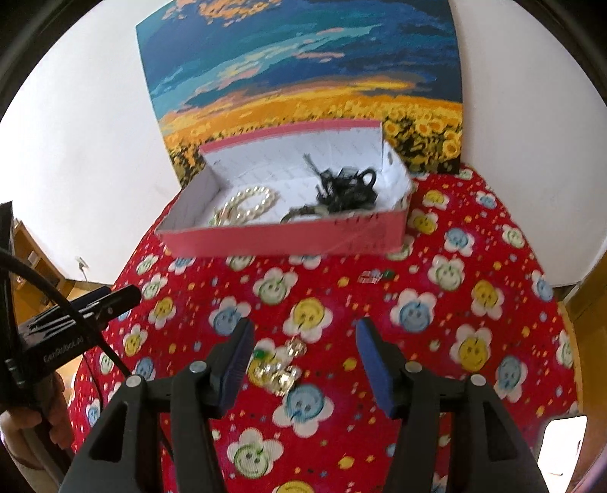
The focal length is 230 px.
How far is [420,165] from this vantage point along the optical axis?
0.30 meters

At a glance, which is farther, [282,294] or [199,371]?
[282,294]

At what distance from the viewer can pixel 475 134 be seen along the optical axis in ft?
0.88

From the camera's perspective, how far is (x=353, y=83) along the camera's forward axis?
0.23m

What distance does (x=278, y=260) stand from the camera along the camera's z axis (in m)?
0.23

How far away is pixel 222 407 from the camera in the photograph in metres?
0.06

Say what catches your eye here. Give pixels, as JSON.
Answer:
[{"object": "pearl bracelet", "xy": [252, 203]}]

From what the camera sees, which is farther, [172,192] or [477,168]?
[172,192]

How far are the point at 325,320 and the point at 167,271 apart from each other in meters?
0.21

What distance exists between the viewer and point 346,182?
22.9 cm

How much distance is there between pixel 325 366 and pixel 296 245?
0.366 ft

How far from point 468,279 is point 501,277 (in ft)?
0.14

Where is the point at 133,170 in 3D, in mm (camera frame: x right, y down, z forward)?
(-420, -227, 424)

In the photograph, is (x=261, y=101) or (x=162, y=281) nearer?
(x=162, y=281)

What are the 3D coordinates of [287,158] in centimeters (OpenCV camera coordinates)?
(-2.5, -15.4, 31.6)

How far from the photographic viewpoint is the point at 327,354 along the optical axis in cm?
16.2

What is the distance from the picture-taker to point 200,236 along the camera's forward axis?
0.23 meters

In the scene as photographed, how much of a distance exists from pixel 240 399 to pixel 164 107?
0.43 metres
